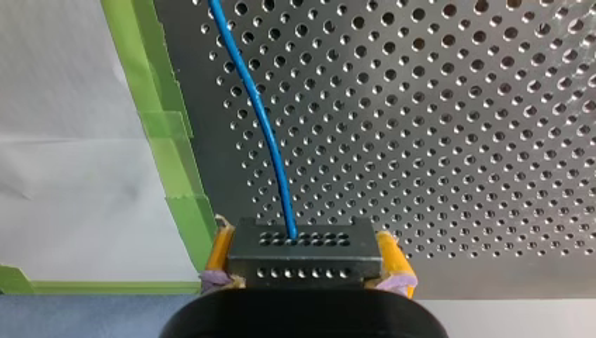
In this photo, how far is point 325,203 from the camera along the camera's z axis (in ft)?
1.292

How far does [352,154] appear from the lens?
357 mm

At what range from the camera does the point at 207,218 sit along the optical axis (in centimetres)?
42.1

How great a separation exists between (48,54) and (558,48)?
38.1 cm

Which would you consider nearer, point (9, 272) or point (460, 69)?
point (460, 69)

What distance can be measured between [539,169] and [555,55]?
9.5 centimetres

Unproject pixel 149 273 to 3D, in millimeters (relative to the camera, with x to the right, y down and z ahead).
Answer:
(-173, 107, 490)

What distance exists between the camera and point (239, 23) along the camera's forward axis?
30.1cm

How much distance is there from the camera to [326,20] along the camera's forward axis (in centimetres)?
29.3

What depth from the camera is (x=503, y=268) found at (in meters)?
0.412

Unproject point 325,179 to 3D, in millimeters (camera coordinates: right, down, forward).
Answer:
(23, -1, 376)

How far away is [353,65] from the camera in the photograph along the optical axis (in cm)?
31.0

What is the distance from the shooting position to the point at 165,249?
460mm

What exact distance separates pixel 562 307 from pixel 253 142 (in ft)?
1.167

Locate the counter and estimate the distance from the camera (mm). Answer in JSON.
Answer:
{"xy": [457, 140], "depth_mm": 336}

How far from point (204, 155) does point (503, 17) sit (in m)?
0.253

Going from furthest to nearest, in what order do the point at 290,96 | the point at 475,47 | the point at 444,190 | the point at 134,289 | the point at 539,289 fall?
the point at 134,289
the point at 539,289
the point at 444,190
the point at 290,96
the point at 475,47

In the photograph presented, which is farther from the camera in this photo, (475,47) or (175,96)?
(175,96)

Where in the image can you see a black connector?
[304,255]
